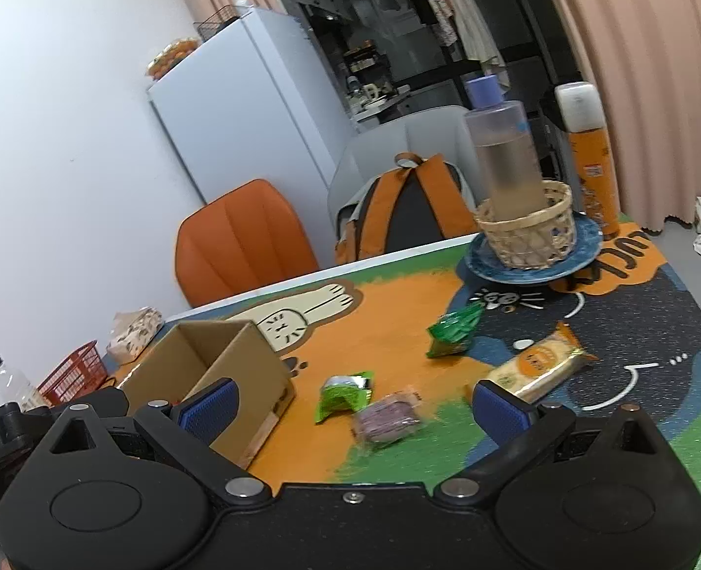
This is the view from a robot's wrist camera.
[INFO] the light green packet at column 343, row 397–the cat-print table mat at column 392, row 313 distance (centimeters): 15
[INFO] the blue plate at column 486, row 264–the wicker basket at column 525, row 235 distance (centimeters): 7
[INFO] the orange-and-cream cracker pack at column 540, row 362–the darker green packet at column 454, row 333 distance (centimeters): 8
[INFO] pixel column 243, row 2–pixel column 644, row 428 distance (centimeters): 167
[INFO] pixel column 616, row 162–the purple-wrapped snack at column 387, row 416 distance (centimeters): 159
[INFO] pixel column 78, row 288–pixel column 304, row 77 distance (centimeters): 99
